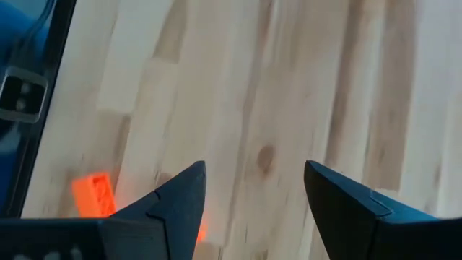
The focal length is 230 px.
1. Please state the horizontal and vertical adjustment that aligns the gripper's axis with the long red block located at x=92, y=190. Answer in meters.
left by 0.149 meters, then down by 0.077 meters
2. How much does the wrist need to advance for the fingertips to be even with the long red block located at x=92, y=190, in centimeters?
around 9.3 centimeters
